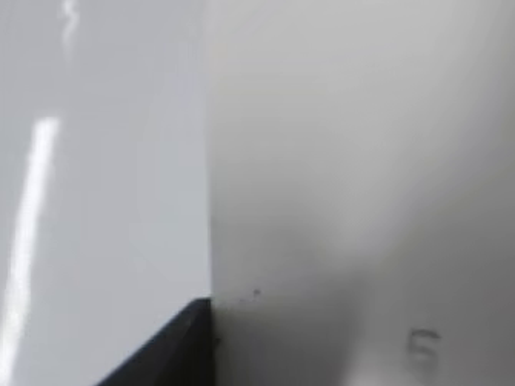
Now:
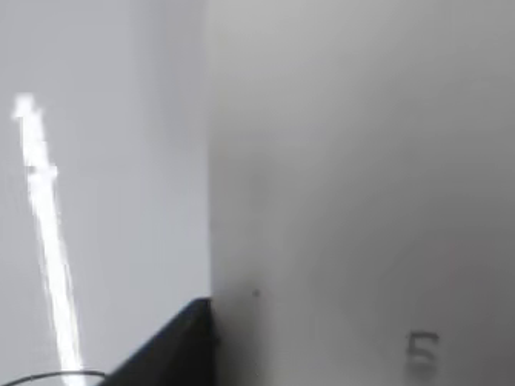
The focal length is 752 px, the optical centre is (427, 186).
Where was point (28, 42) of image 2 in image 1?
out of view
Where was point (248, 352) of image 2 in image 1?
moved
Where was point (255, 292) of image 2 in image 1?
moved
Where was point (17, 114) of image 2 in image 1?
out of view
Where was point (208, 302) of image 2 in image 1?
on the gripper
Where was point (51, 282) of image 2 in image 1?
out of view
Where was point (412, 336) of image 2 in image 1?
moved
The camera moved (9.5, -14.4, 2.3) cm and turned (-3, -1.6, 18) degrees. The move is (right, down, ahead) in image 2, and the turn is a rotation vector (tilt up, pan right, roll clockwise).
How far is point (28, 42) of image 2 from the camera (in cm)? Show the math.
Match in image 1: out of view, so can't triangulate
Depth by eye: about 15.7 cm
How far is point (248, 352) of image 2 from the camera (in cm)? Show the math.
Match in image 1: it moved, so can't triangulate
Depth by eye: about 11.0 cm
